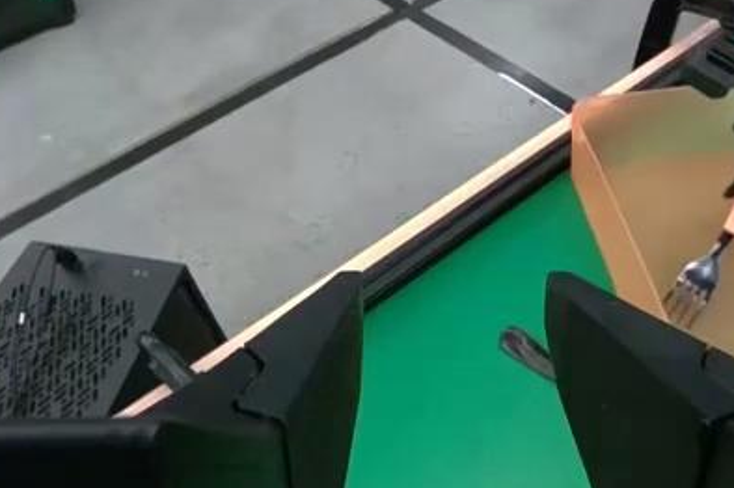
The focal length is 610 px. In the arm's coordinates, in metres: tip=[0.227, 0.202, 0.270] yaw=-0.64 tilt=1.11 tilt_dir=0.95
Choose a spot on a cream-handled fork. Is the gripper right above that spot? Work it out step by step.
Cream-handled fork: pixel (708, 267)
Where the gripper would land: below the image
Offset right in the image ≈ 0.196 m
Offset up in the image ≈ 0.196 m
Image right, in the arm's axes = (cos(yaw), sin(yaw)) = (cos(-0.64), sin(-0.64)) = (0.802, -0.597)
Image up, in the arm's axes = (-sin(yaw), cos(yaw)) = (0.597, 0.802)
Move = offset right × image right + offset up × image up = 0.196 × (0.802, -0.597) + 0.196 × (0.597, 0.802) = (0.274, 0.040) m
Goal = tip + move = (0.227, 0.202) + (0.274, 0.040) = (0.501, 0.242) m
Distance to move = √(0.274² + 0.040²) = 0.277 m
Lined up (within 0.02 m)? 0.277 ≥ 0.02, so no
